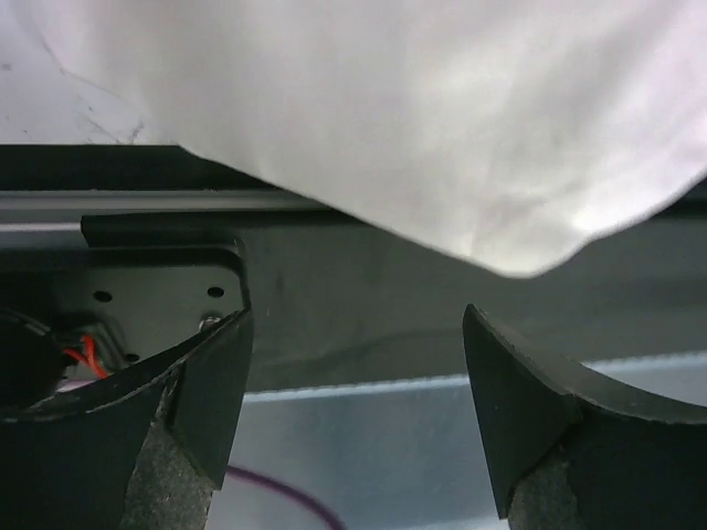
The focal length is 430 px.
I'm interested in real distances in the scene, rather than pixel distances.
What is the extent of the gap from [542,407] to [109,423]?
0.250ft

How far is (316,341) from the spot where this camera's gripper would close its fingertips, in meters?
0.065

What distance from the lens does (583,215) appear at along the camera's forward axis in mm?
152

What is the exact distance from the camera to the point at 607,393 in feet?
0.252

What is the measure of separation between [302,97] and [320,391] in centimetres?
16.7

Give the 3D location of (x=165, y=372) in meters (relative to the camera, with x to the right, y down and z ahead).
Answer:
(-0.041, 0.022, 0.090)

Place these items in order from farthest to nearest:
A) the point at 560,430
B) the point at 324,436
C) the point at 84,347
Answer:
the point at 324,436 → the point at 84,347 → the point at 560,430

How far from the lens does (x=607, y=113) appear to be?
0.144 m

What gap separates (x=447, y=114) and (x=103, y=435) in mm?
124

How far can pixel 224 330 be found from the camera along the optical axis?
0.397ft

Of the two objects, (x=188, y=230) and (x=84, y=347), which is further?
(x=84, y=347)

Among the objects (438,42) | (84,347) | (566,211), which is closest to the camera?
(438,42)

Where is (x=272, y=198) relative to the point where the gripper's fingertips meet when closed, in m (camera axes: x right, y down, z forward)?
(-0.029, -0.043, 0.004)

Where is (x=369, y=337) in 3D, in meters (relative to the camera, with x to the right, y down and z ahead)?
(0.005, 0.035, 0.213)

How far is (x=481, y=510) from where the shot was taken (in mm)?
423

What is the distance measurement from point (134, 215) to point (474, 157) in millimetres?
119

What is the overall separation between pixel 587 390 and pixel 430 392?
196 millimetres

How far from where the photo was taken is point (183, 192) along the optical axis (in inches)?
5.74

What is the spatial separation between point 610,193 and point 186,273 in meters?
0.154

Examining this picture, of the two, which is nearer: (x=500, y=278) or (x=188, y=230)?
(x=188, y=230)

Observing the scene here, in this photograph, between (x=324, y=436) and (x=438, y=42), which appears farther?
(x=324, y=436)

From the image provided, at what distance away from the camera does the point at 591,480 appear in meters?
0.066

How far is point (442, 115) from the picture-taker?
0.138 m

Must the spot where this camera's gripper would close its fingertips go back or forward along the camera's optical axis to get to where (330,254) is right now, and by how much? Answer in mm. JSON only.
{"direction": "forward", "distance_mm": 23}

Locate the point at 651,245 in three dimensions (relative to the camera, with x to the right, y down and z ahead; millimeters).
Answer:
(134, -10, 197)

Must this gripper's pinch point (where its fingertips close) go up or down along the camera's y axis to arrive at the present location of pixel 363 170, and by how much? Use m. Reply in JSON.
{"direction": "up", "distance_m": 0.051}

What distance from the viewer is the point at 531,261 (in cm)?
16.0
